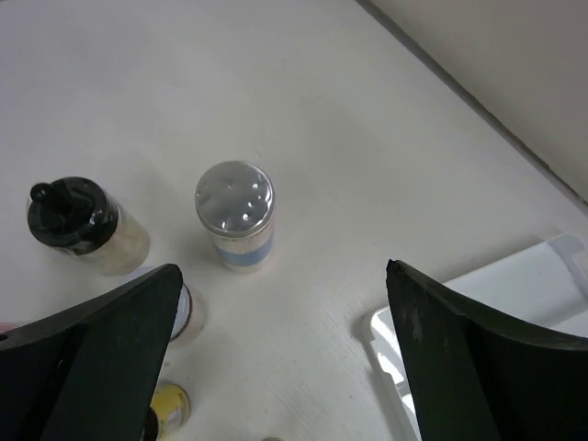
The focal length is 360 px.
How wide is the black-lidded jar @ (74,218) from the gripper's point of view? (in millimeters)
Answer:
57
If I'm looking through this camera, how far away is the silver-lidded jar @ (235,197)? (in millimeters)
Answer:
257
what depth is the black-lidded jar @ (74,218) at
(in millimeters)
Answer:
282
